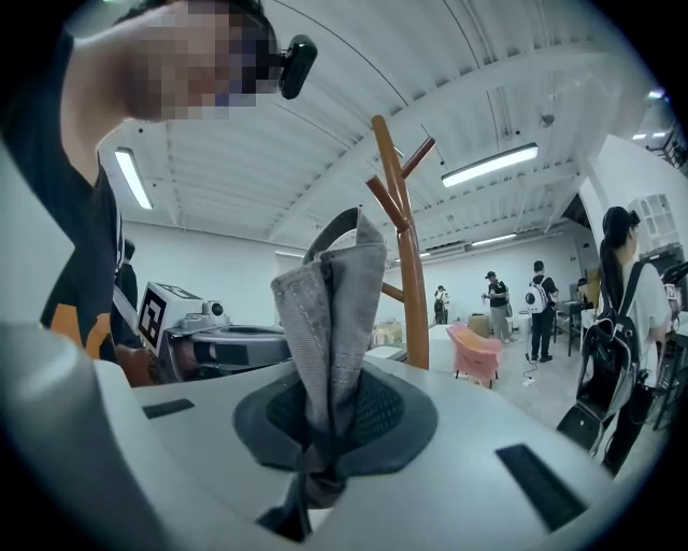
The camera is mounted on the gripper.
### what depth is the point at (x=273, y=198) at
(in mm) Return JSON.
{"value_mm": 2345}

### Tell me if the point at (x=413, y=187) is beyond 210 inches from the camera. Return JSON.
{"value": false}

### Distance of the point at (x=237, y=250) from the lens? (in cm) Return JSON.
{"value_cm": 298.1}

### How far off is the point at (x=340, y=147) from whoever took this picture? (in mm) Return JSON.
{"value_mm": 1552}

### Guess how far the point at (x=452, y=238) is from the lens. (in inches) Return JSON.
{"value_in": 153.9}

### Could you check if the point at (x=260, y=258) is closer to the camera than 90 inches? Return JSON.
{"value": false}

